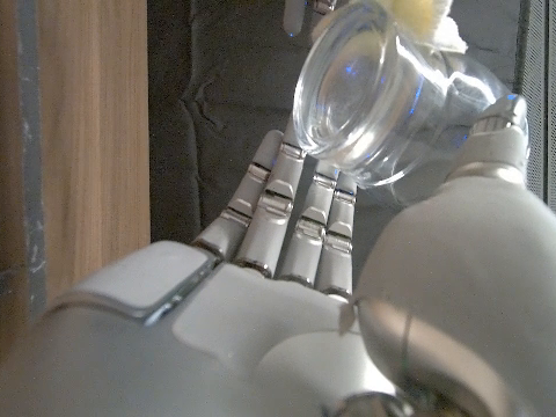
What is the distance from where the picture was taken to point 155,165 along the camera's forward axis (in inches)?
18.25

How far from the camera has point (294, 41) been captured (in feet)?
1.616

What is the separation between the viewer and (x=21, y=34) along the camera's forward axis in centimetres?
20.2

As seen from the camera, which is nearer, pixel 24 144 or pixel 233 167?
pixel 24 144

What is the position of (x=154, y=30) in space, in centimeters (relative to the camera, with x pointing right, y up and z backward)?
(-19.7, 27.0, -47.0)

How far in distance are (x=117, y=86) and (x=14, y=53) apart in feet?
0.545

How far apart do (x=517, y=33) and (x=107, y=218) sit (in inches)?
36.28

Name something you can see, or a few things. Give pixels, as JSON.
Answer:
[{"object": "glass cup", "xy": [387, 99]}]

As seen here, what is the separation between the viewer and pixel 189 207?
46.9 cm

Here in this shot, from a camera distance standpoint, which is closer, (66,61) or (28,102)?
(28,102)

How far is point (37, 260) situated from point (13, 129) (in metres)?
0.082

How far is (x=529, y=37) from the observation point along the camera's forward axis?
1.895 feet

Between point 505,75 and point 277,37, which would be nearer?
point 277,37

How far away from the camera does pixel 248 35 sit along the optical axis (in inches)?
18.98

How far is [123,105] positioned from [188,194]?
0.148m

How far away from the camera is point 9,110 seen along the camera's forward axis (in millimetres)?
190

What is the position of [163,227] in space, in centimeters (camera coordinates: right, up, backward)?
(-18.5, -3.1, -46.3)

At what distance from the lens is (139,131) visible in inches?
16.63
